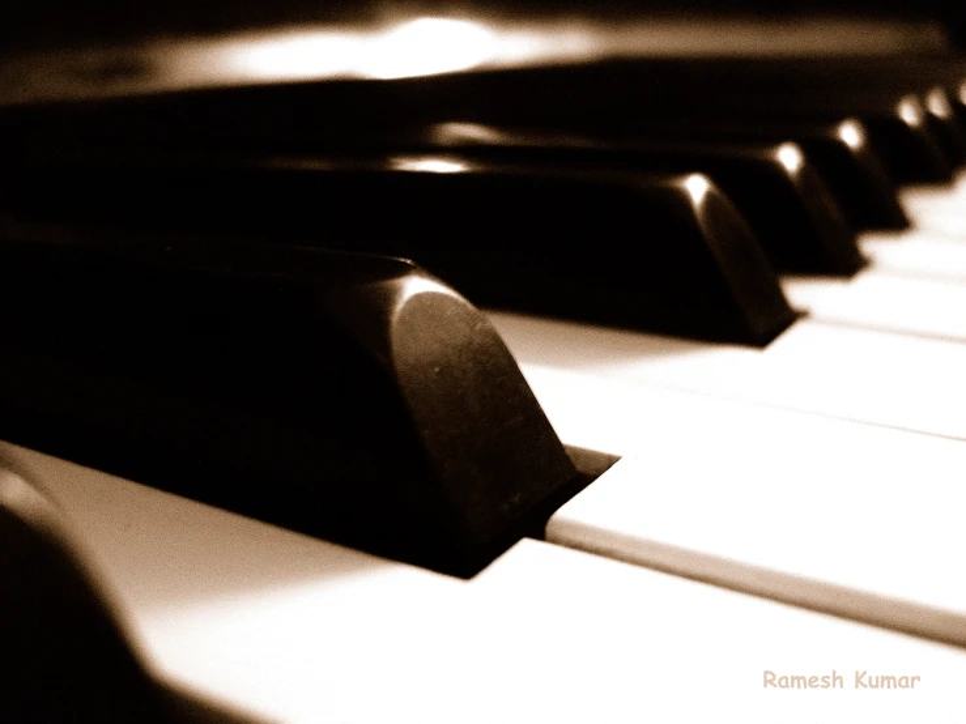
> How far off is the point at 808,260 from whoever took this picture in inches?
9.6
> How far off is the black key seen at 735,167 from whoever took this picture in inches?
9.7
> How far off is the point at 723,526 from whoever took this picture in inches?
6.6
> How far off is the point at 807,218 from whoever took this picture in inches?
9.6
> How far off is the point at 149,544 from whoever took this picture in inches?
6.6
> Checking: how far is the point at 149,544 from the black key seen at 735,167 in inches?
4.4
